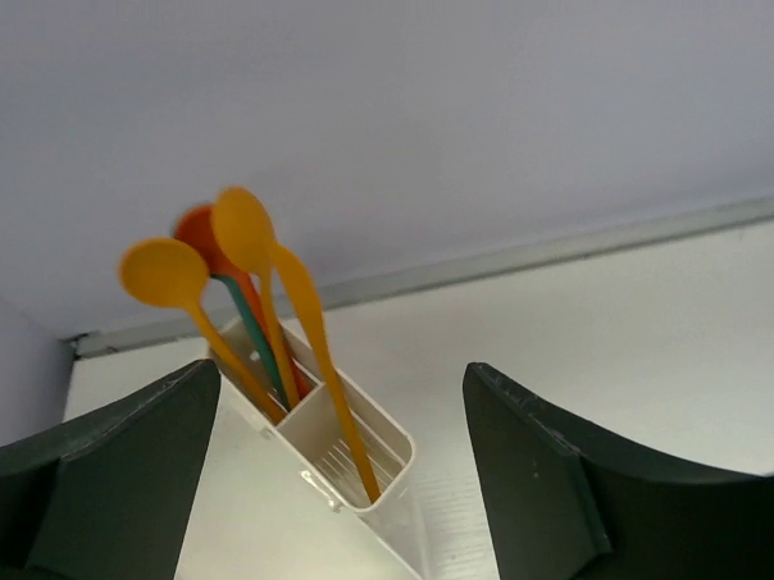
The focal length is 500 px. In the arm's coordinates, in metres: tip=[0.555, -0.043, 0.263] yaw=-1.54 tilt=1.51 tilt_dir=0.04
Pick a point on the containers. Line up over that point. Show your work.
Containers: pixel (314, 565)
Going straight down, the gripper lands at: (409, 539)
Offset right in the picture ≈ -0.064 m
Offset up in the picture ≈ -0.014 m
Picture right, in the arm's axes = (cos(yaw), sin(yaw)) = (cos(-1.54), sin(-1.54)) = (0.031, -1.000)
Picture up, in the arm's axes = (-sin(yaw), cos(yaw)) = (1.000, 0.031)
Move = offset right * picture right + offset up * picture up = -0.064 * (0.031, -1.000) + (-0.014) * (1.000, 0.031) = (-0.016, 0.064) m
Goal = tip + move = (0.555, -0.043) + (-0.016, 0.064) = (0.539, 0.021) m
Length of the move = sqrt((-0.016)^2 + 0.064^2) = 0.066 m
Lined up before moving (within 0.02 m)? 0.066 >= 0.02, so no
